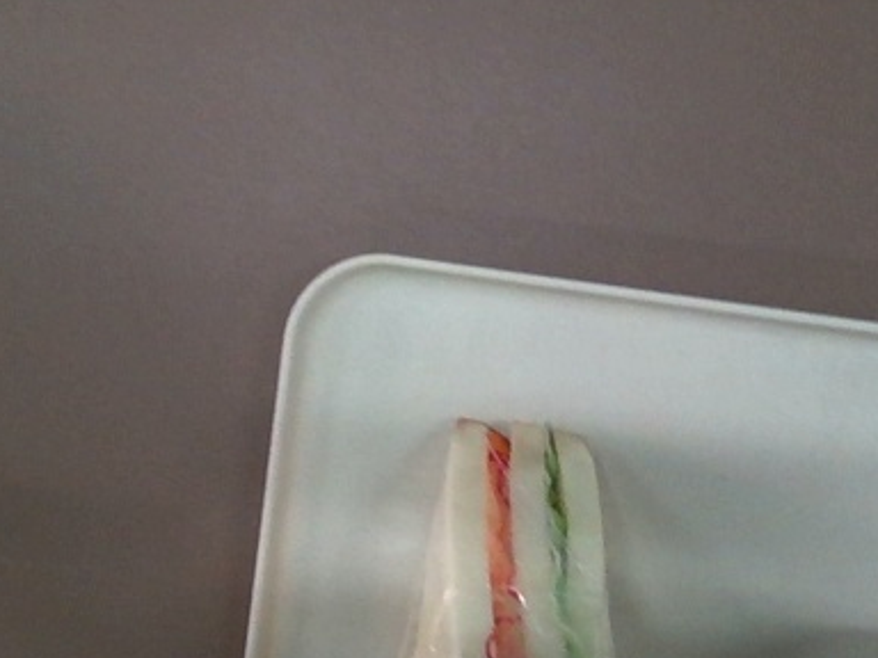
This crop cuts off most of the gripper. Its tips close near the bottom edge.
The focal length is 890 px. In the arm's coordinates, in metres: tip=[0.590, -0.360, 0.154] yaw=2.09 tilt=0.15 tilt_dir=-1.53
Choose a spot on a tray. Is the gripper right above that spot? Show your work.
Tray: at (801, 412)
Where the gripper would land: (416, 457)
Offset right in the picture: about 0.130 m
Offset up in the picture: about 0.016 m
Picture right, in the arm's axes = (cos(yaw), sin(yaw)) = (cos(2.09), sin(2.09)) = (-0.496, 0.868)
Picture up, in the arm's axes = (-sin(yaw), cos(yaw)) = (-0.868, -0.496)
Move = offset right * picture right + offset up * picture up = 0.130 * (-0.496, 0.868) + 0.016 * (-0.868, -0.496) = (-0.078, 0.105) m
New position = tip + move = (0.590, -0.360) + (-0.078, 0.105) = (0.512, -0.255) m
Distance to move = sqrt((-0.078)^2 + 0.105^2) = 0.131 m
Lined up (within 0.02 m)? 0.131 >= 0.02, so no
